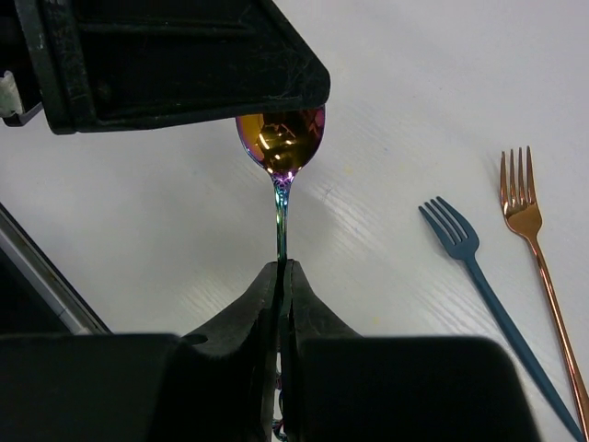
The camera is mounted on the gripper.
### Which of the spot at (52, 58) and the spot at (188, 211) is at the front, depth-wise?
spot at (52, 58)

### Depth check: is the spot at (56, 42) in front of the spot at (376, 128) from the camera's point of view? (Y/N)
Y.

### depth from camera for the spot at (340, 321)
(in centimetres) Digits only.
8.8

